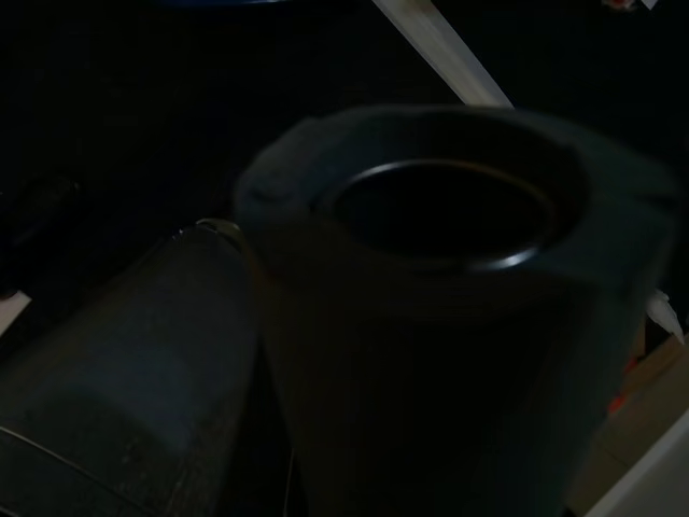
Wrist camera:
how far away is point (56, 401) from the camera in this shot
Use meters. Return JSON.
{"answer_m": 0.120}
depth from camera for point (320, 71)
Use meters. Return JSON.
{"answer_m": 0.582}
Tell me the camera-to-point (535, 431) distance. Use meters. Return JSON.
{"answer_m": 0.064}
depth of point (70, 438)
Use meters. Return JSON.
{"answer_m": 0.112}
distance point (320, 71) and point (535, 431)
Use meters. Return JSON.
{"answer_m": 0.587}
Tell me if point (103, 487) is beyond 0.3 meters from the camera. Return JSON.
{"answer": false}
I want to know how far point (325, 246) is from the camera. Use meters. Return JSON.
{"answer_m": 0.064}
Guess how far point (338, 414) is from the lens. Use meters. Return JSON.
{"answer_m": 0.061}
